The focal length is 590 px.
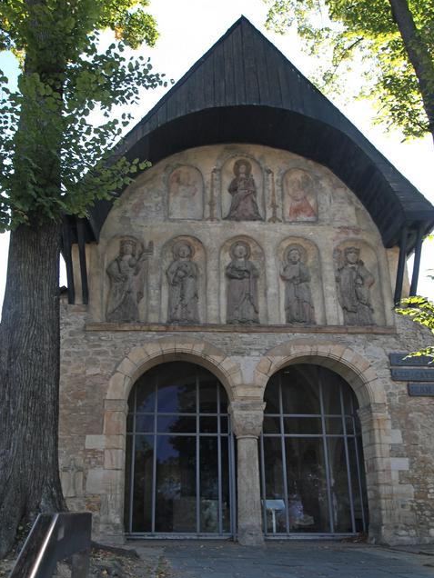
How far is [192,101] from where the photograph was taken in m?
12.1

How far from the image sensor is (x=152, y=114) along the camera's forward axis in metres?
12.0

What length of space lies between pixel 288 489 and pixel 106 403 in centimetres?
429

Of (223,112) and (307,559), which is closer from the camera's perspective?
(307,559)

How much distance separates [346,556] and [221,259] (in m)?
6.18

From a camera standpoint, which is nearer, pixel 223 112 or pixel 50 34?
pixel 50 34

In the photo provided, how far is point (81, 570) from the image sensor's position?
361 cm

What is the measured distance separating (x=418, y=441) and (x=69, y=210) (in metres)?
7.98

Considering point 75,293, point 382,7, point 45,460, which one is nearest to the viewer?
point 45,460

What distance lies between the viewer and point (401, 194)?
11.9 metres

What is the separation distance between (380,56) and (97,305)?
6942mm

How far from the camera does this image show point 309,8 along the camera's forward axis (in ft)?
36.5

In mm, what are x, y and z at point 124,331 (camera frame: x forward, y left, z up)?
(11458, 1815, -827)

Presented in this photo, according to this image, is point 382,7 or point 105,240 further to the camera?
point 105,240

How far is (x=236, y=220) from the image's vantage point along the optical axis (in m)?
12.7

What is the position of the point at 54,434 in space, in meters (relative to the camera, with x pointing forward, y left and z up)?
(6.38, 1.77, -1.59)

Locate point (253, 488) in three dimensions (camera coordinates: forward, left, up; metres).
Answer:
(10.64, -0.66, -3.63)

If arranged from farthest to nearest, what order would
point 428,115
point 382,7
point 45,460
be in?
1. point 382,7
2. point 428,115
3. point 45,460

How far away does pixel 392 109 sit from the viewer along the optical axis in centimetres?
872

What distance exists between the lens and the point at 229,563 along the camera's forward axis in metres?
7.69

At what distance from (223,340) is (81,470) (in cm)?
355

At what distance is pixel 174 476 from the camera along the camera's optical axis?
11.9 m

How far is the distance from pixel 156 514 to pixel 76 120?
805cm
